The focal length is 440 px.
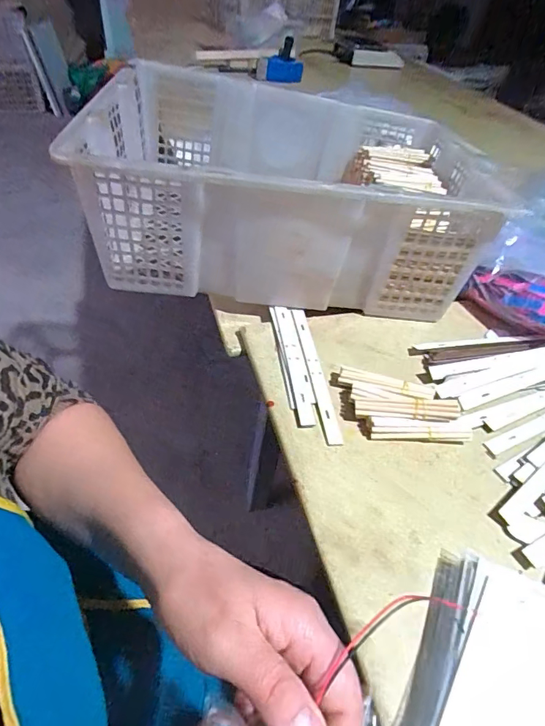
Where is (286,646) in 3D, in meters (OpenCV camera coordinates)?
(0.007, 0.136, 0.211)

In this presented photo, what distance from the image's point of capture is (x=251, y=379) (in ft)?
2.033

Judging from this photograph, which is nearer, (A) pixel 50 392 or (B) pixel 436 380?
(A) pixel 50 392

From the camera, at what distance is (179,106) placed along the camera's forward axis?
2.220 feet

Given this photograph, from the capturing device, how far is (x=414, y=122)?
2.301ft

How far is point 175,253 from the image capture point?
1.602 ft

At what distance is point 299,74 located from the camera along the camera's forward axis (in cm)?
152.8

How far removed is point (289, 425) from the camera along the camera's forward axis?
0.440 metres

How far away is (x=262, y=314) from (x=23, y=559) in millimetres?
362

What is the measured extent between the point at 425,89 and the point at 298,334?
142.7 centimetres

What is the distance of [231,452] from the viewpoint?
2.168 feet

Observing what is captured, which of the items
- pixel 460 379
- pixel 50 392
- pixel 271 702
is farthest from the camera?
pixel 460 379

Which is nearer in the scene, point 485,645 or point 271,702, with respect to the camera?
point 271,702

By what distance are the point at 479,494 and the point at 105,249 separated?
46.1 cm

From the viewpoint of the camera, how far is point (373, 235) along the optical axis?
0.479m

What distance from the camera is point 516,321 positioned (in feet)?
1.836

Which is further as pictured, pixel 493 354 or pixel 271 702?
pixel 493 354

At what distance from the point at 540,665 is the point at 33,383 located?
401 millimetres

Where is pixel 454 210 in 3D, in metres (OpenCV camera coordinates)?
(0.189, -0.159, 0.459)

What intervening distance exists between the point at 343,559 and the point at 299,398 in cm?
16.0

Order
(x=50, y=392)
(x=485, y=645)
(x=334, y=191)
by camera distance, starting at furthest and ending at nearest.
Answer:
(x=334, y=191) > (x=50, y=392) > (x=485, y=645)

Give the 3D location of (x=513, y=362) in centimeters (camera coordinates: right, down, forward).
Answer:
(28.1, 0.0, 51.4)

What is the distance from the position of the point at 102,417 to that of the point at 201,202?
230 millimetres
